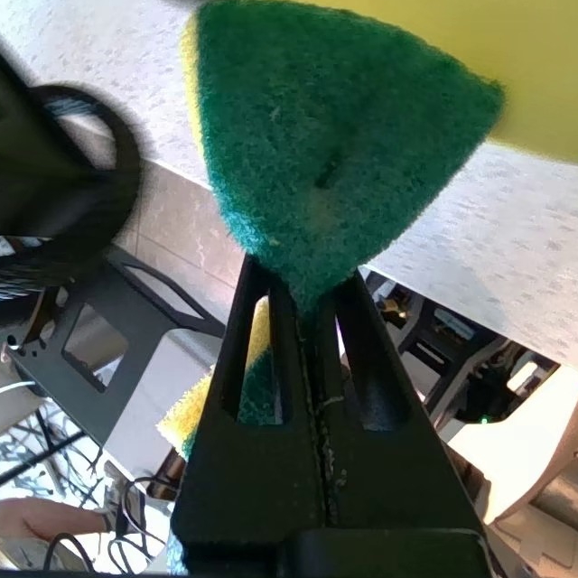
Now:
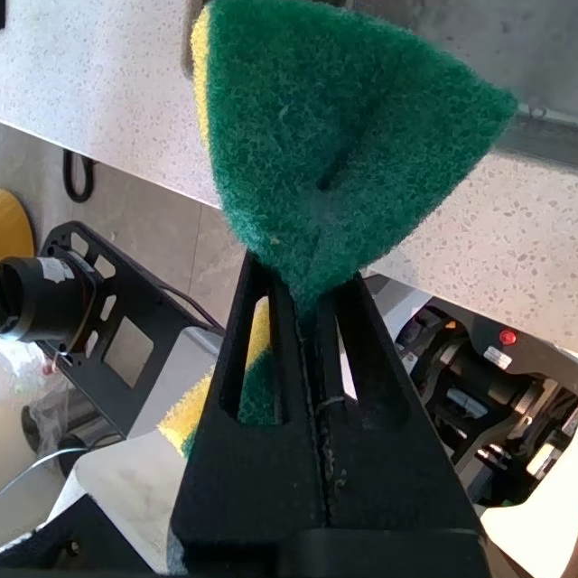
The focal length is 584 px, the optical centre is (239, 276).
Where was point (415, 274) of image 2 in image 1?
[503, 313]
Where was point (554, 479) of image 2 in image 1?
[538, 402]
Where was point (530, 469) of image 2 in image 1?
[511, 384]
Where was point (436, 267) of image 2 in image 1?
[537, 310]
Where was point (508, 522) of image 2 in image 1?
[484, 440]
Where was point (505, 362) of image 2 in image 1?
hidden
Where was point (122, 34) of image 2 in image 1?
out of view
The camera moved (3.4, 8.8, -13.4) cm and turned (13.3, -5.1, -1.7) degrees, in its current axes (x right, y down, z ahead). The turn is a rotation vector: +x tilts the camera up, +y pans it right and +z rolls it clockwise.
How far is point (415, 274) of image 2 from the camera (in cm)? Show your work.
Match in image 1: (503, 313)
Lens distortion: small
Corrected for the turn = (503, 313) rotated by (-13.3, 5.1, 1.7) degrees = (579, 469)
Parallax in y = 469 - 274 = 195 px
Pixels from centre = 469 - 276 = 193 px
Depth = (focal length × move down - pixels from centre × move ahead) / parallax = (584 × 8.8 - 193 × (-13.4)) / 195 = (5139.2 - (-2586.2)) / 195 = 7725.4 / 195 = 39.6 cm
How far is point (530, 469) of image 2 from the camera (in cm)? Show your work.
Match in image 1: (511, 384)
Lens distortion: small
Corrected for the turn = (511, 384) rotated by (-13.3, 5.1, 1.7) degrees = (596, 553)
Parallax in y = 553 - 469 = 84 px
Pixels from centre = 553 - 276 = 277 px
Depth = (focal length × move down - pixels from centre × move ahead) / parallax = (584 × 8.8 - 277 × (-13.4)) / 84 = (5139.2 - (-3711.8)) / 84 = 8851 / 84 = 105.4 cm
